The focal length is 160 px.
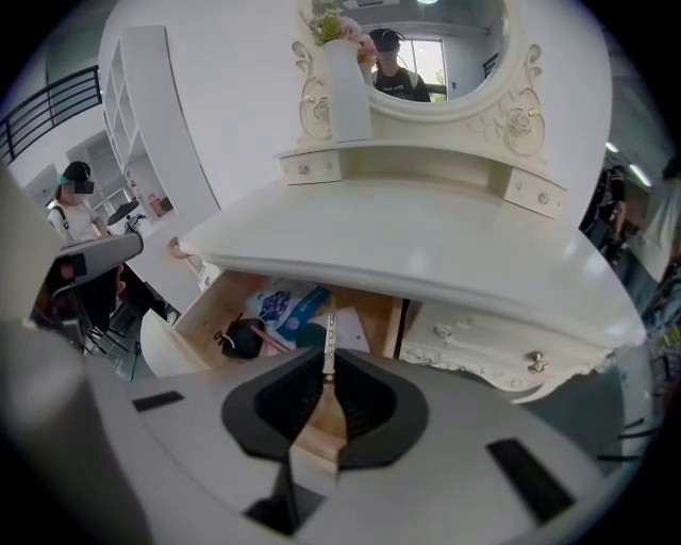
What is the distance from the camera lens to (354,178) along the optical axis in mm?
379

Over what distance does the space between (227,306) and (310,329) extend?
0.176 m

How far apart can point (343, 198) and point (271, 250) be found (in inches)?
6.76

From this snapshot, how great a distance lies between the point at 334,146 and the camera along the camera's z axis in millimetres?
302

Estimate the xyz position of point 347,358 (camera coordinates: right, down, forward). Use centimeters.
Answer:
(0.8, 5.0, 8.8)

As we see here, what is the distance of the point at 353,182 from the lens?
0.352 meters

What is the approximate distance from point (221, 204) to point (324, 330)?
100.3 centimetres

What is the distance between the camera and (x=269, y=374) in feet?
0.224

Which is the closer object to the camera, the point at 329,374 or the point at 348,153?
the point at 329,374

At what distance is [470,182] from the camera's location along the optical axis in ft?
1.015

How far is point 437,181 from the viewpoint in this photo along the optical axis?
318mm

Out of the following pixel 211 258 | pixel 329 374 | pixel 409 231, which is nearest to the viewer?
pixel 329 374

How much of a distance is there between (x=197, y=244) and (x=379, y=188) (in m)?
0.377

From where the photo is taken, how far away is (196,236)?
0.927ft

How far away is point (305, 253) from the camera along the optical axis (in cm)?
17.6

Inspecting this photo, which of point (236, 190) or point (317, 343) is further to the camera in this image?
point (236, 190)

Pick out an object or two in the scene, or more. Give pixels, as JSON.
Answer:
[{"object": "white vase", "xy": [347, 92]}, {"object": "thin pale stick", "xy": [329, 325]}, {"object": "oval mirror", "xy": [425, 44]}]

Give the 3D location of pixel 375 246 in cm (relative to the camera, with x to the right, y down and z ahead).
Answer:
(4.4, -2.8, 17.0)
